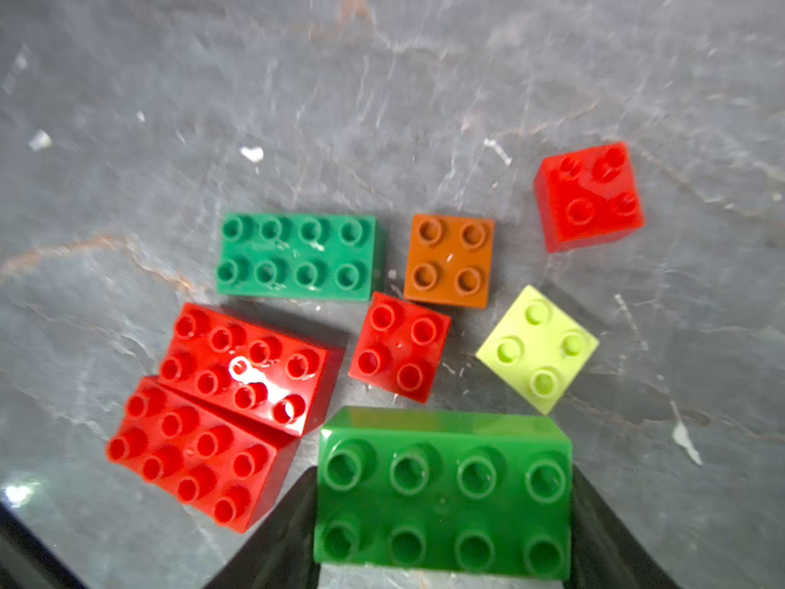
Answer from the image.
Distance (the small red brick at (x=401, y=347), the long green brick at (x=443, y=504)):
5.5 cm
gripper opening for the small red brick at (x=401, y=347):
3.1 cm
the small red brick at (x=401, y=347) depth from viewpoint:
12.3 cm
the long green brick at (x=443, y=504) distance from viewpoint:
7.9 cm
